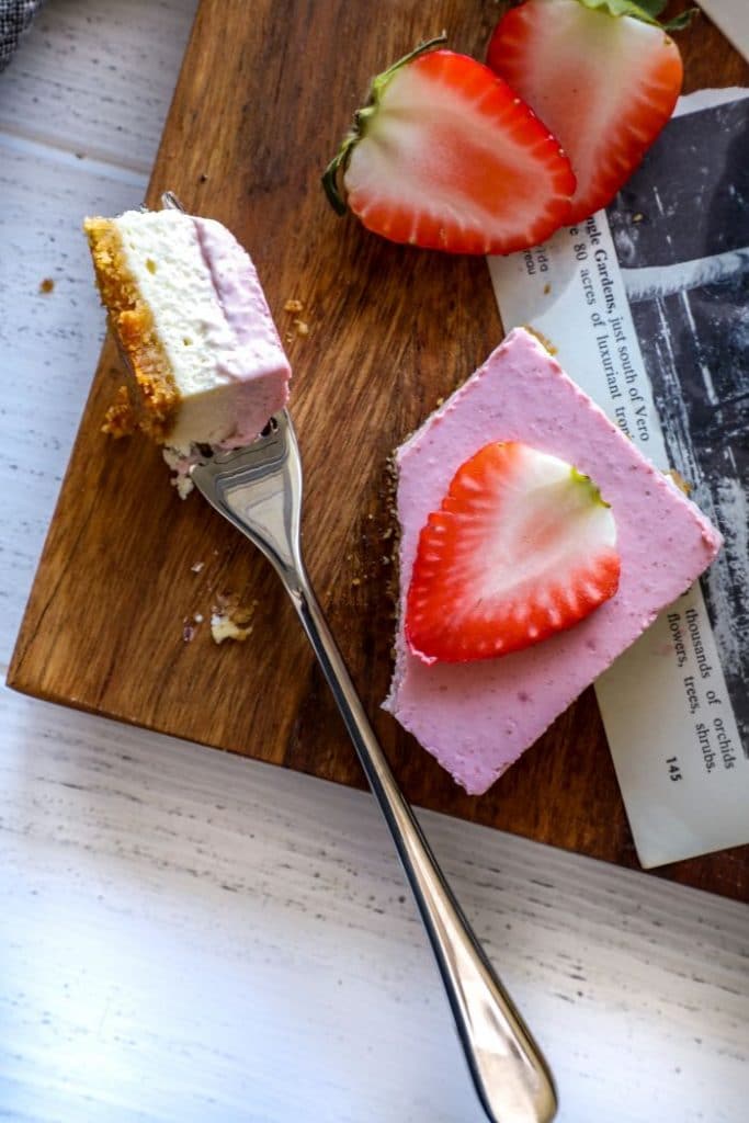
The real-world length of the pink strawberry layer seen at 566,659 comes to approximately 83 millimetres.
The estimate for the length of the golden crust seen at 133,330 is 43 millimetres.
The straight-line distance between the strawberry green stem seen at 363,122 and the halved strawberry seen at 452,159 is 19 millimetres.
